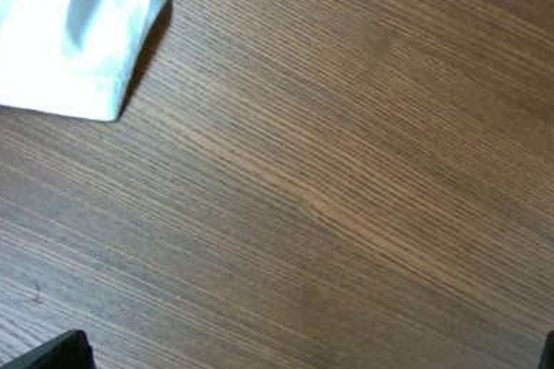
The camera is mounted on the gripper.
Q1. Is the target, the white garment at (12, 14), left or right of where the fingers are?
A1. The white garment at (12, 14)? left.

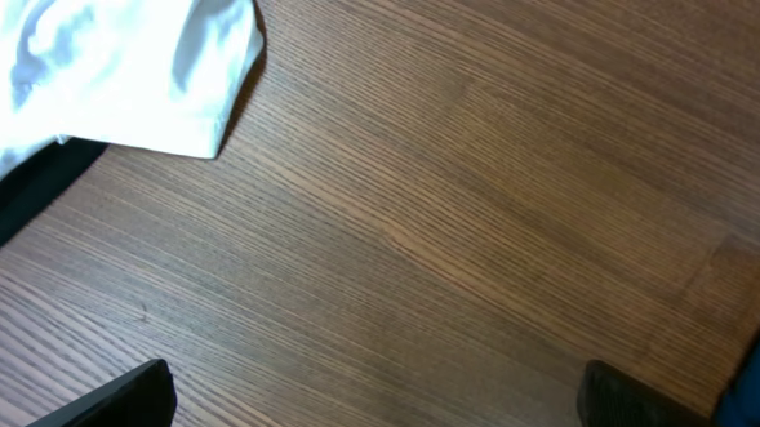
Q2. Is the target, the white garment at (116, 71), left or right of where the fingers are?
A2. The white garment at (116, 71)? left.

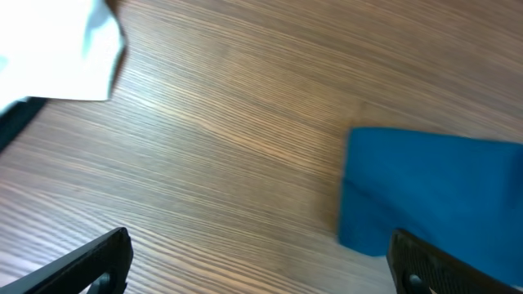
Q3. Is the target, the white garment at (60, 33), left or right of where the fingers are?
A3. The white garment at (60, 33)? left.

